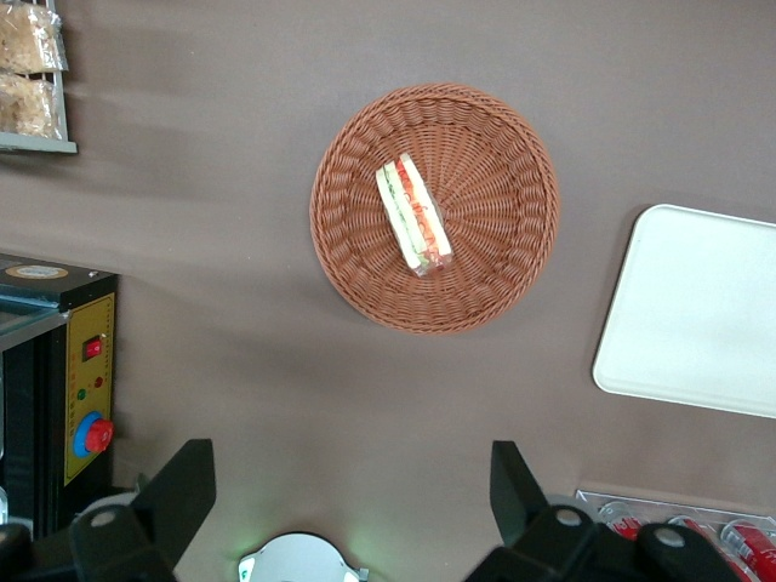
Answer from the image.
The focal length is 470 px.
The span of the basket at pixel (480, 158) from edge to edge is 290 millimeters.
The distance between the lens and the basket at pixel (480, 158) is 579 millimeters.
